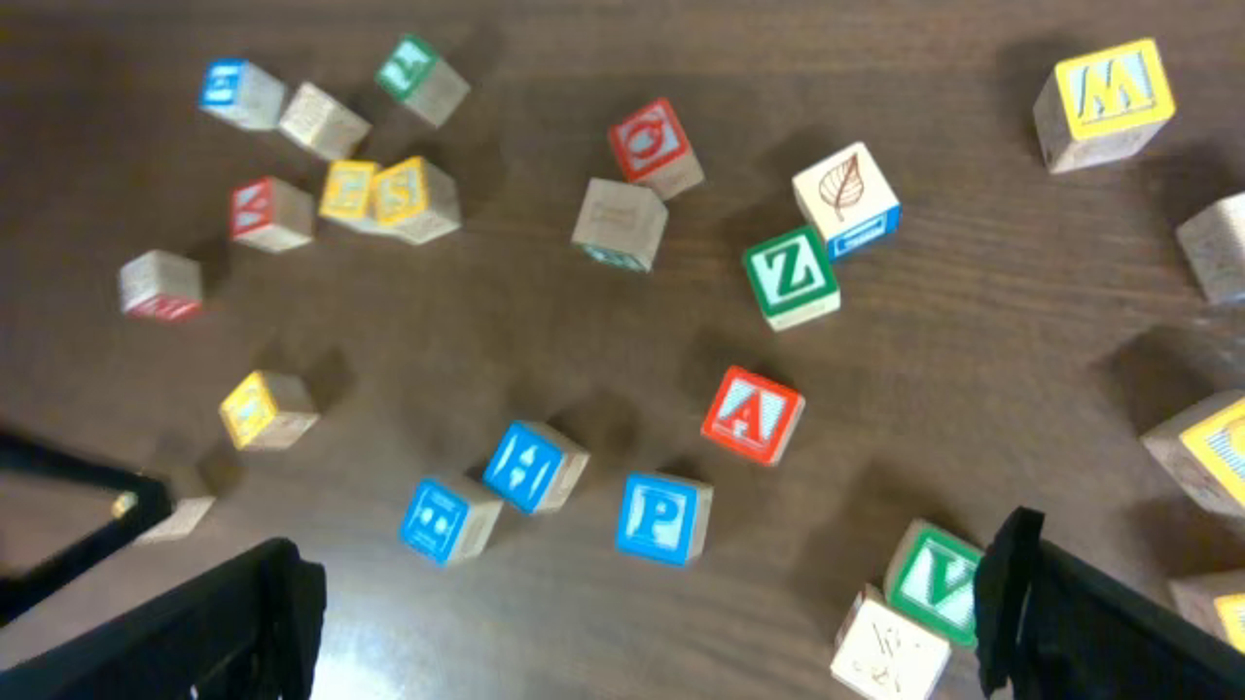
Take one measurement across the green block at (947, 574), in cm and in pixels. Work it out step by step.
True size ≈ 3.1 cm
Edges: (923, 623), (963, 543)
Size in the image = sqrt((963 - 923)^2 + (623 - 543)^2) = 89 px
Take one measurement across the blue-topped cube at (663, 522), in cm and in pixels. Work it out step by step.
True size ≈ 3.3 cm
Edges: (655, 559), (673, 477)
Size in the image = sqrt((673 - 655)^2 + (559 - 477)^2) = 84 px
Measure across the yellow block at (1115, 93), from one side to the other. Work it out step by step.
True size ≈ 2.9 cm
Edges: (1104, 51), (1125, 128)
Size in the image = sqrt((1125 - 1104)^2 + (128 - 51)^2) = 80 px
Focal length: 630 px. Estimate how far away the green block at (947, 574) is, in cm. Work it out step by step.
Depth = focal length * true size / size in the image = 630 * 3.1 / 89 = 21.9 cm
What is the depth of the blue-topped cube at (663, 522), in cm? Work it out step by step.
Depth = focal length * true size / size in the image = 630 * 3.3 / 84 = 24.8 cm
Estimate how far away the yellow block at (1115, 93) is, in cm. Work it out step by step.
Depth = focal length * true size / size in the image = 630 * 2.9 / 80 = 22.8 cm
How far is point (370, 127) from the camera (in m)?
0.38
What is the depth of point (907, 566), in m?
0.22
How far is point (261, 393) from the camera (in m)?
0.34
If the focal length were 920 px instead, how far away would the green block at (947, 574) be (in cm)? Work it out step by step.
Depth = focal length * true size / size in the image = 920 * 3.1 / 89 = 32.0 cm
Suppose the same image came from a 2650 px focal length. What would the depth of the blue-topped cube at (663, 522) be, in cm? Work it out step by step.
Depth = focal length * true size / size in the image = 2650 * 3.3 / 84 = 104.1 cm
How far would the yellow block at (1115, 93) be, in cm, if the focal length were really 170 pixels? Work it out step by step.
Depth = focal length * true size / size in the image = 170 * 2.9 / 80 = 6.2 cm
